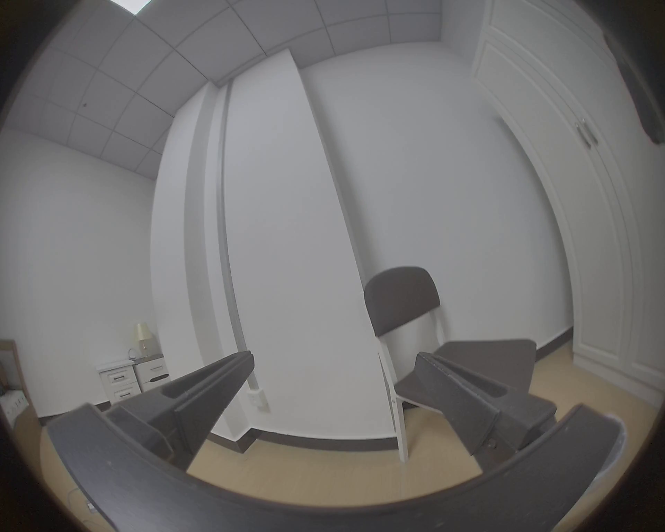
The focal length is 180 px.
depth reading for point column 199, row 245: 86 cm
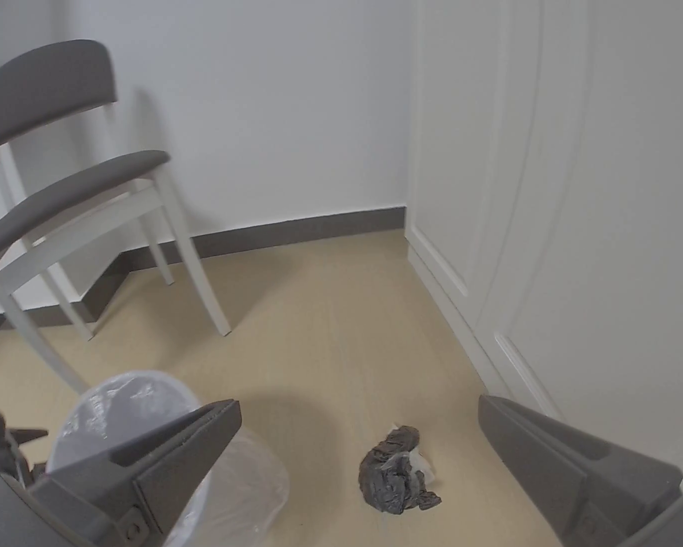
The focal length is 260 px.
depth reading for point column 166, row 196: 41 cm
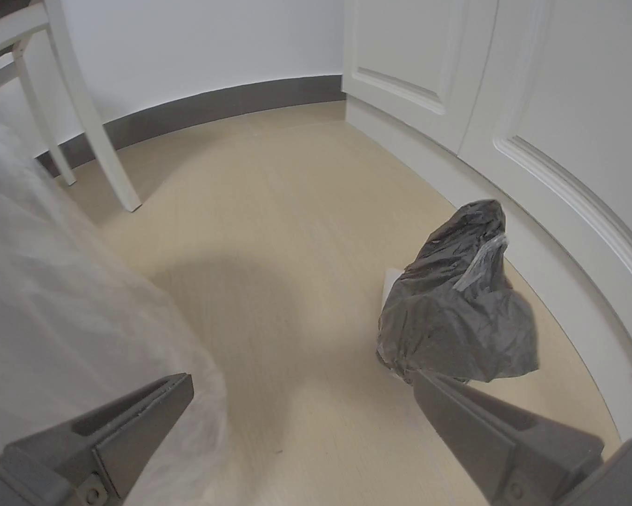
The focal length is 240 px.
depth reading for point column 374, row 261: 31 cm
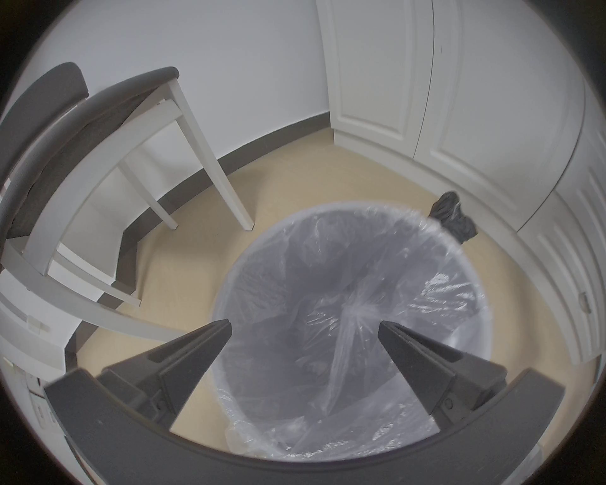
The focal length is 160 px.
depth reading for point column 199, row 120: 48 cm
